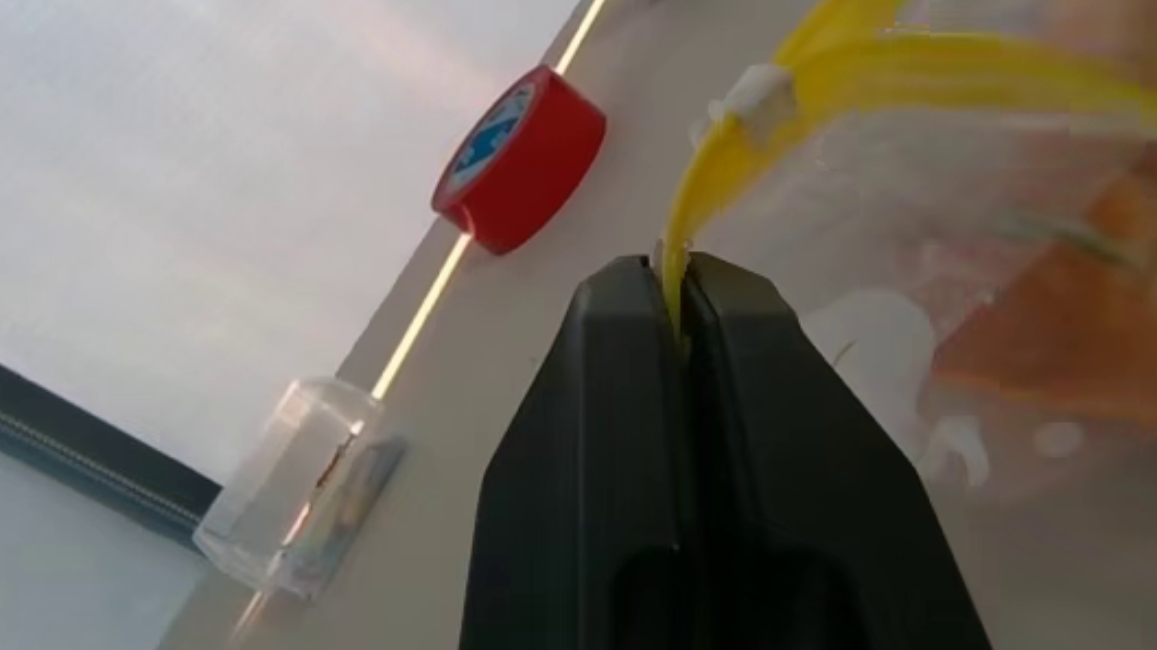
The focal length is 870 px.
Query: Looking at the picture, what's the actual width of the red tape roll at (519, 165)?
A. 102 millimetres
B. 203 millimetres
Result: A.
